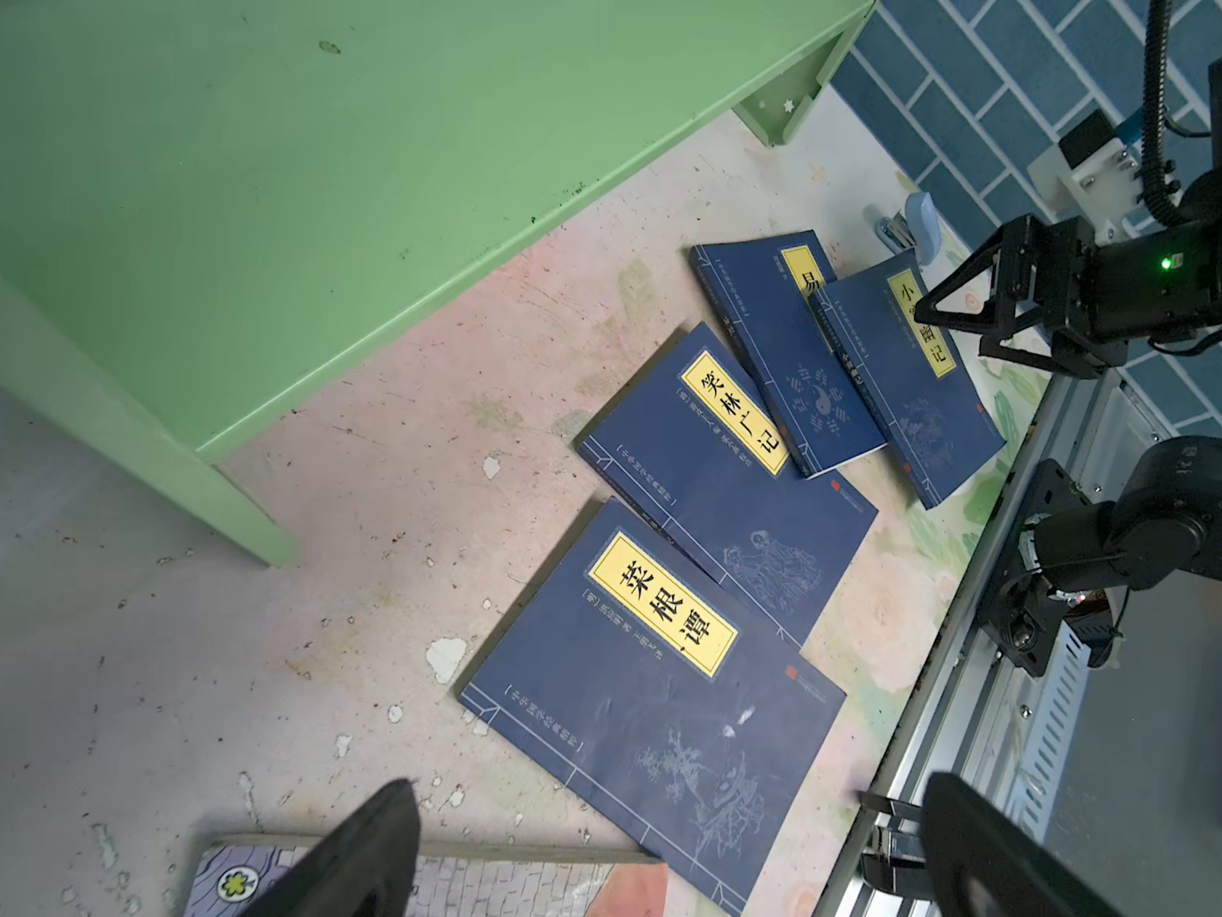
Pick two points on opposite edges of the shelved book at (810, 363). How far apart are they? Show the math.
True size ≈ 18.4 cm
Edges: (749, 241), (857, 457)
Size in the image = √((857 − 749)² + (457 − 241)²) = 241 px
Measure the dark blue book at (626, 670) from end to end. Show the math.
True size ≈ 18.4 cm
Edges: (533, 597), (792, 800)
Size in the image = √((792 − 533)² + (800 − 597)²) = 329 px
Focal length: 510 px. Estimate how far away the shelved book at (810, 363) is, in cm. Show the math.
Distance = focal length × true size ÷ size in the image = 510 × 18.4 ÷ 241 = 38.9 cm
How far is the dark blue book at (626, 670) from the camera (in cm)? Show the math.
Distance = focal length × true size ÷ size in the image = 510 × 18.4 ÷ 329 = 28.5 cm
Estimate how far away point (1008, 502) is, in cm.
46.8
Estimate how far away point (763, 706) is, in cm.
30.3
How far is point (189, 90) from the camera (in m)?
0.17
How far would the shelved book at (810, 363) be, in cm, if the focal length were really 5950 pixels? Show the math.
Distance = focal length × true size ÷ size in the image = 5950 × 18.4 ÷ 241 = 454.3 cm
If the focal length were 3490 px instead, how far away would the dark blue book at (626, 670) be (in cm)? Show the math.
Distance = focal length × true size ÷ size in the image = 3490 × 18.4 ÷ 329 = 195.2 cm
